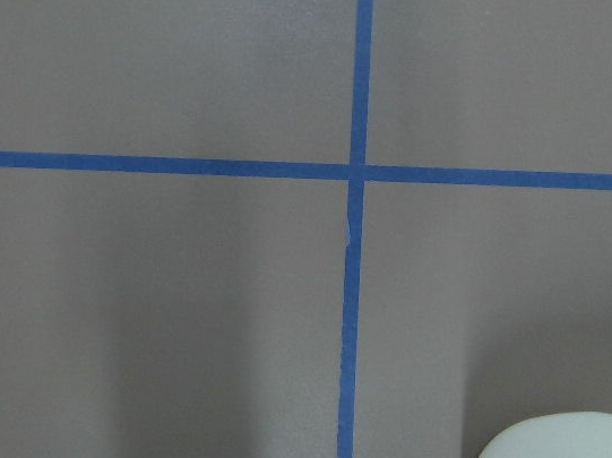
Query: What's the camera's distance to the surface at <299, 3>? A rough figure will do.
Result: 33 cm.
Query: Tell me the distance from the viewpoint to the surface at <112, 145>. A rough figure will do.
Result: 33 cm.
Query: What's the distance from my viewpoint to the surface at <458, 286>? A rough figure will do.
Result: 33 cm.
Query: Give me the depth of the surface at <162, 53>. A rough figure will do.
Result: 33 cm.
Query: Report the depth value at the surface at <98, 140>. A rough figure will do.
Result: 33 cm.
